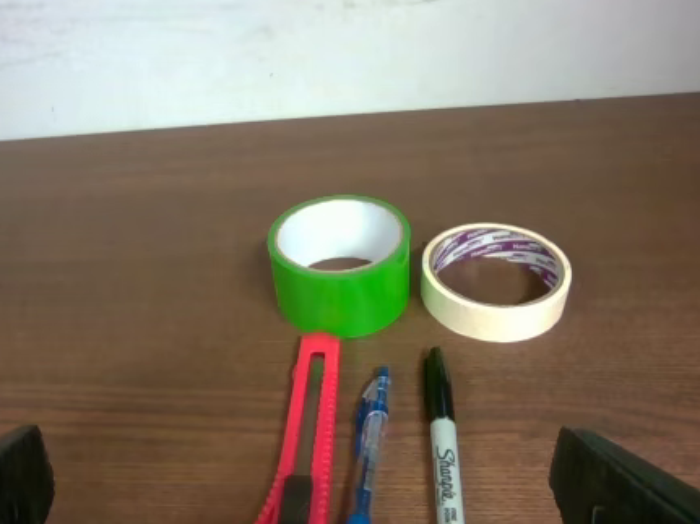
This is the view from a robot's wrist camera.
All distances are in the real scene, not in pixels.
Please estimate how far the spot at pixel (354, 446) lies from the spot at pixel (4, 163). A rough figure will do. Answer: Roughly 54 centimetres.
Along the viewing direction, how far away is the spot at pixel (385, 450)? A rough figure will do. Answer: Roughly 27 centimetres.
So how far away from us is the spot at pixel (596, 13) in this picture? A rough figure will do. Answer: Roughly 54 centimetres.
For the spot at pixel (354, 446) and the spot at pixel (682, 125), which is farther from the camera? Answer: The spot at pixel (682, 125).
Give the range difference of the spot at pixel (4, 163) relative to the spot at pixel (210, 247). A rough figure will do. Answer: Roughly 15 centimetres.
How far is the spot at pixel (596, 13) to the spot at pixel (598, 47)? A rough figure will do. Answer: Roughly 3 centimetres.
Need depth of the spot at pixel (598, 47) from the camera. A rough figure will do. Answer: Roughly 56 centimetres.
